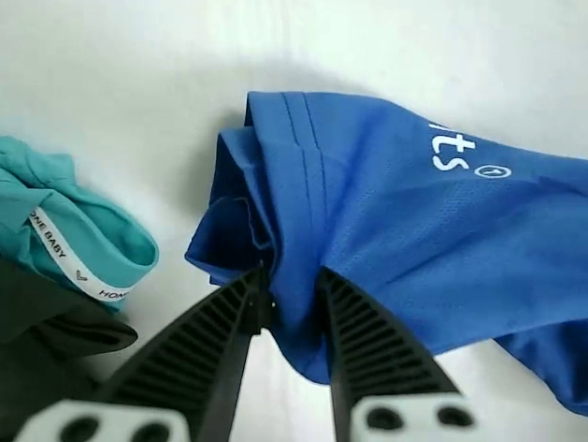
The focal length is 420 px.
1. farther from camera: point x=256, y=377 or point x=427, y=82?
point x=256, y=377
2. Find the distance between point x=30, y=408 and the camera. [mm]
roughly 181 millimetres
3. Work out whether point x=155, y=257 or point x=500, y=350 is the more distant one.
point x=500, y=350
4. is the camera less than 100 millimetres away from the teal garment at x=70, y=235
no
